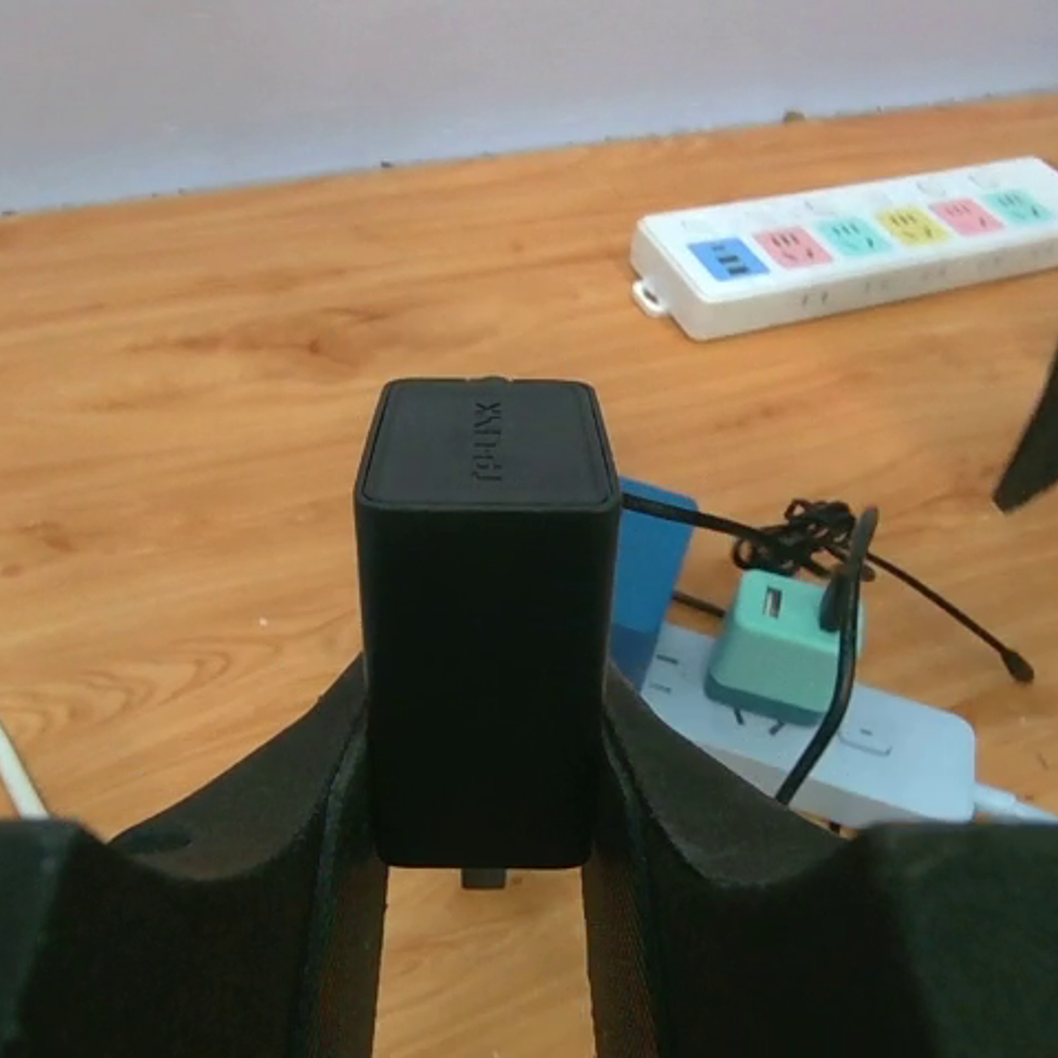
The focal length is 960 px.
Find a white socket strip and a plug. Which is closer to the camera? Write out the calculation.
White socket strip: pixel (768, 263), depth ≈ 50.7 cm
Plug: pixel (779, 640), depth ≈ 29.4 cm
Depths: 29.4 < 50.7
Answer: plug
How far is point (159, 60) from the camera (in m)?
0.524
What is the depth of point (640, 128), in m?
0.678
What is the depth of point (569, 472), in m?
0.097
